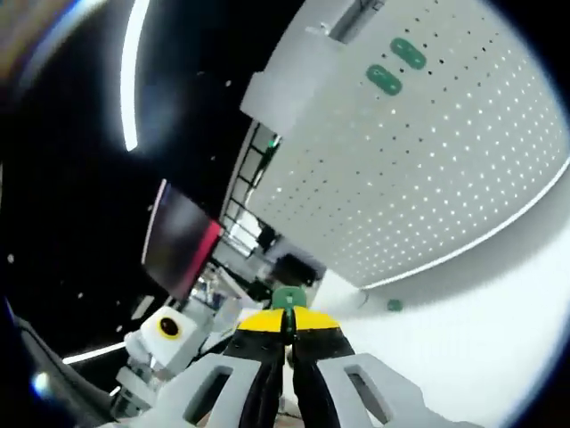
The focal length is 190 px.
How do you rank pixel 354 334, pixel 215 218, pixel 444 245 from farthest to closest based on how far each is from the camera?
pixel 215 218
pixel 354 334
pixel 444 245

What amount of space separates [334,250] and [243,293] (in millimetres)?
583

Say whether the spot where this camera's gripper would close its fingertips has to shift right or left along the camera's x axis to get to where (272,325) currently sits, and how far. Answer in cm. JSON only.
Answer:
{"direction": "left", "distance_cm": 1.9}

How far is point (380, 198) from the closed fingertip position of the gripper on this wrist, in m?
0.213

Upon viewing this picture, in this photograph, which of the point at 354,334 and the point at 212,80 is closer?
the point at 354,334

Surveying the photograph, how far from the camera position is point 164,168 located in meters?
2.277

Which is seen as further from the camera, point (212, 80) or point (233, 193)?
point (233, 193)

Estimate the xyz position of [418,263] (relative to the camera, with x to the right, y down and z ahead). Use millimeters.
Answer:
(266, 88, 315)

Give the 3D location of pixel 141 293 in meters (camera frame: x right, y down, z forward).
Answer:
(-3.659, 1.814, 3.370)

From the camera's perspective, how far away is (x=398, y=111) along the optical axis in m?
0.172

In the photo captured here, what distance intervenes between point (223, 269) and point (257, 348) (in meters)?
0.782

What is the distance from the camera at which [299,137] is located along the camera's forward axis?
0.854 ft

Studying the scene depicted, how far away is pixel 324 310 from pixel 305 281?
2113 millimetres

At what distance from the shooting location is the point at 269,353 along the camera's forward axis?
2.36 inches

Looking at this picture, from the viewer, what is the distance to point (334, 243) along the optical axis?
0.388m

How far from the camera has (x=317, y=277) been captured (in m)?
2.657

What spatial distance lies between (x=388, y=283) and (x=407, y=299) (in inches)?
3.26

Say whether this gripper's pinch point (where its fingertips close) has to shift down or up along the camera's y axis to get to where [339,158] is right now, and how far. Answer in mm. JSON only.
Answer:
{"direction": "up", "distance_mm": 146}

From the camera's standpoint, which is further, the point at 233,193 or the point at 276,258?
the point at 233,193

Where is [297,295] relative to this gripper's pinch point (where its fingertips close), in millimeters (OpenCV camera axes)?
(-5, -1, 1)

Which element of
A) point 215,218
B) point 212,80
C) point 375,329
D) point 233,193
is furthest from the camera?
point 233,193

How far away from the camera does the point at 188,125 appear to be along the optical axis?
6.869 feet

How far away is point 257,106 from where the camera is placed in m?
2.589

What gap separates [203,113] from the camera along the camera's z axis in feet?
7.095

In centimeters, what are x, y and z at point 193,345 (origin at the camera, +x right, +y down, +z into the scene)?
(-10.3, 13.5, 15.3)

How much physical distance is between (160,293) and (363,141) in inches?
236.51

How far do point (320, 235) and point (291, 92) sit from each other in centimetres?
269.3
